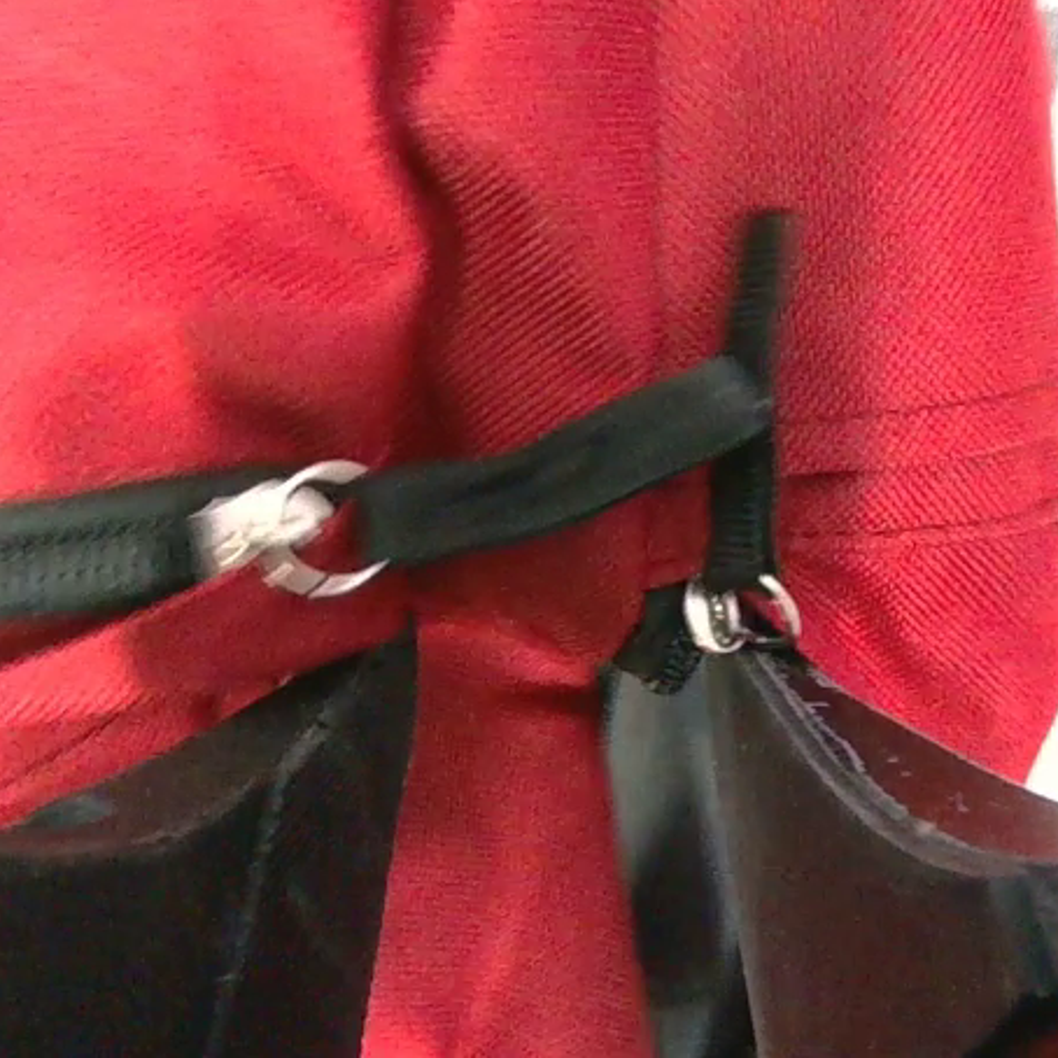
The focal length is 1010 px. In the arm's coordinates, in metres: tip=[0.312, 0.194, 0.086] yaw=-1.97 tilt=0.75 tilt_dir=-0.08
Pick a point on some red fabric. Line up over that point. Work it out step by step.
Red fabric: pixel (66, 217)
Where the gripper would land: (561, 634)
Error right in the picture ~ -0.053 m
Error up in the picture ~ 0.059 m
Picture right, in the arm's axes = (cos(yaw), sin(yaw)) = (cos(-1.97), sin(-1.97)) = (-0.389, -0.921)
Picture up, in the arm's axes = (-sin(yaw), cos(yaw)) = (0.921, -0.389)
Move = error right * picture right + error up * picture up = -0.053 * (-0.389, -0.921) + 0.059 * (0.921, -0.389) = (0.075, 0.026) m
Goal = tip + move = (0.312, 0.194) + (0.075, 0.026) = (0.387, 0.220) m
Distance to move = sqrt(0.075**2 + 0.026**2) = 0.079 m
Lined up before moving (within 0.02 m)? 0.079 >= 0.02, so no
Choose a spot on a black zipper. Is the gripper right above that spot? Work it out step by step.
Black zipper: pixel (87, 555)
Where the gripper would land: (561, 634)
Error right in the picture ~ -0.041 m
Error up in the picture ~ 0.020 m
Picture right, in the arm's axes = (cos(yaw), sin(yaw)) = (cos(-1.97), sin(-1.97)) = (-0.389, -0.921)
Picture up, in the arm's axes = (-sin(yaw), cos(yaw)) = (0.921, -0.389)
Move = error right * picture right + error up * picture up = -0.041 * (-0.389, -0.921) + 0.020 * (0.921, -0.389) = (0.034, 0.030) m
Goal = tip + move = (0.312, 0.194) + (0.034, 0.030) = (0.346, 0.224) m
Distance to move = sqrt(0.034**2 + 0.030**2) = 0.045 m
Lined up (within 0.02 m)? 0.045 >= 0.02, so no
